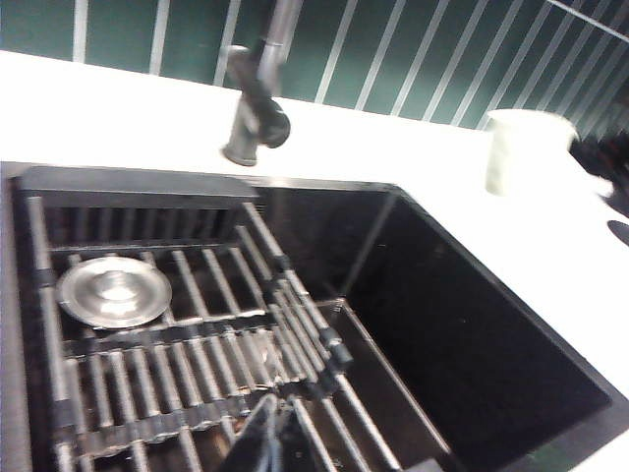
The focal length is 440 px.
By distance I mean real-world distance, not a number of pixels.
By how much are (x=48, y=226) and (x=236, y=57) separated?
22.2 centimetres

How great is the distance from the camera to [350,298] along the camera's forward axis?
0.704 metres

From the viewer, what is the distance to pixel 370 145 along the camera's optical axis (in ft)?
2.424

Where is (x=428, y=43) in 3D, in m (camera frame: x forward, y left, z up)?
(0.680, -0.159, 0.294)

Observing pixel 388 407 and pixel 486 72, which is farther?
pixel 486 72

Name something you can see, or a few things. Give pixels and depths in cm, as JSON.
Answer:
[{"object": "metal bar rack", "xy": [167, 334], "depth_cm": 38.2}, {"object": "round steel drain cover", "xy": [113, 290], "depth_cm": 37.8}, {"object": "mug", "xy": [519, 147], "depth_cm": 54.3}, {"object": "bare black basin", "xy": [463, 334], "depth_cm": 54.1}]

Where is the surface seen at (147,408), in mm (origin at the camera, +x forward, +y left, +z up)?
(325, 127, -124)

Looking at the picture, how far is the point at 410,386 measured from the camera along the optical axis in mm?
607

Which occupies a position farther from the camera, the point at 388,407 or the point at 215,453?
the point at 388,407

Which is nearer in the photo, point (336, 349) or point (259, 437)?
point (259, 437)

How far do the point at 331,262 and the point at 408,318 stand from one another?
0.134 meters

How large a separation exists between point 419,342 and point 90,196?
42.7 cm

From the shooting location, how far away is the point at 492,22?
713 mm

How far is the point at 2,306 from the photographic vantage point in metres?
0.271

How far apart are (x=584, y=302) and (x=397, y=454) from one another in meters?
0.299

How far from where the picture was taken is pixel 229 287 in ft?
1.560

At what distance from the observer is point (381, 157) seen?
0.729m

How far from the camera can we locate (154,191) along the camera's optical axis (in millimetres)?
419
